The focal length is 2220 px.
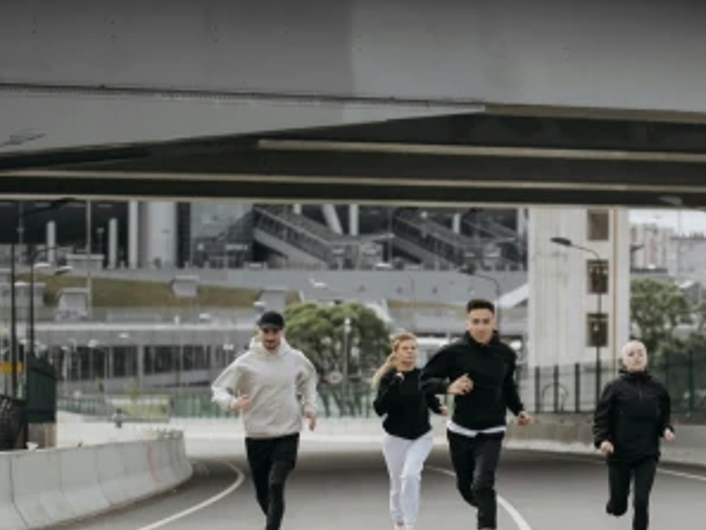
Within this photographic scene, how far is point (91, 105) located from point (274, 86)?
241 centimetres

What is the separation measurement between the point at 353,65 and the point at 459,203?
62.9 ft

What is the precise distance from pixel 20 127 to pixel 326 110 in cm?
400

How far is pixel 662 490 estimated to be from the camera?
33.5 metres

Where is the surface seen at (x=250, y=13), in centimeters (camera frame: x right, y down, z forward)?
(-132, -328, 2938)

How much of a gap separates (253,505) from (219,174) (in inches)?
364

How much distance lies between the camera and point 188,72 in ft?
95.6

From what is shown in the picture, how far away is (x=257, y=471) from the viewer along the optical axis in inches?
680

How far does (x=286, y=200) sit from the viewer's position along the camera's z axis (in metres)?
46.0

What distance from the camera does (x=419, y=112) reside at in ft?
98.1

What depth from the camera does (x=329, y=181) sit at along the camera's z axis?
41047mm

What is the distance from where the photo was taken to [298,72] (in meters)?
29.5

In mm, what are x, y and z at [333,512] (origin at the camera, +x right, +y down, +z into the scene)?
(-240, 3086, 27719)

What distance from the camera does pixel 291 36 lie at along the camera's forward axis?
2947 centimetres

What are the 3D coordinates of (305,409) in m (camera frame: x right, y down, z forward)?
(-0.37, 1.12, 17.15)

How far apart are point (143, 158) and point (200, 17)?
490 centimetres

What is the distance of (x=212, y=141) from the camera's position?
98.6 feet
